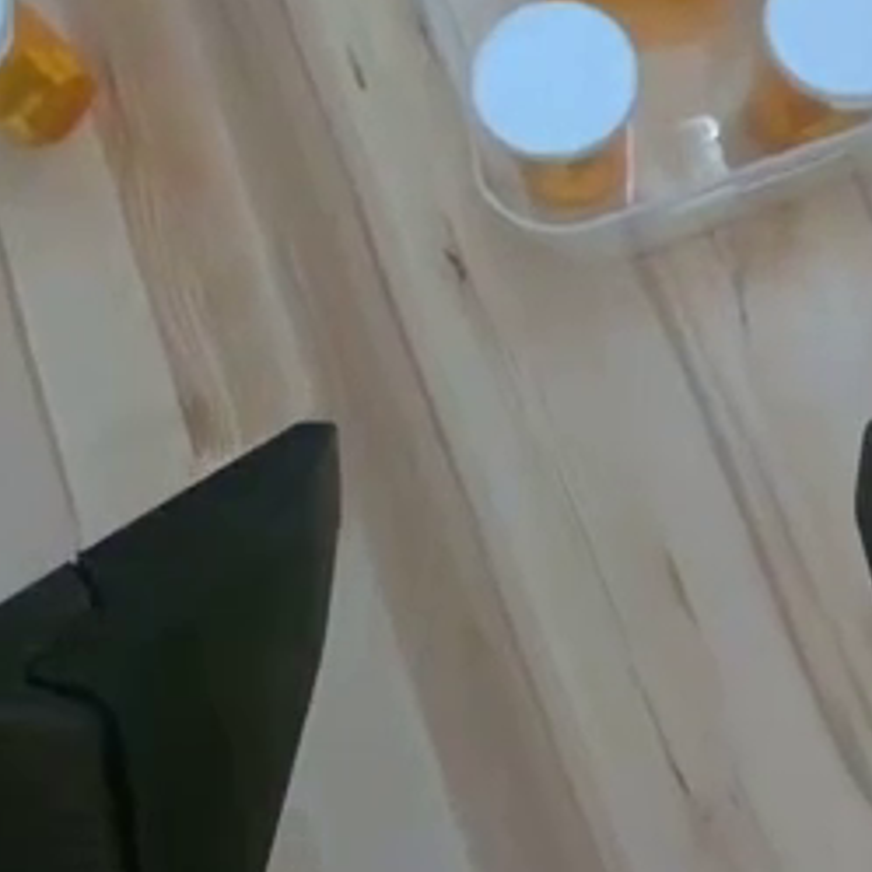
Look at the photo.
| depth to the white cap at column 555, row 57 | 12.2 inches |
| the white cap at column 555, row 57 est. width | 1.7 inches |
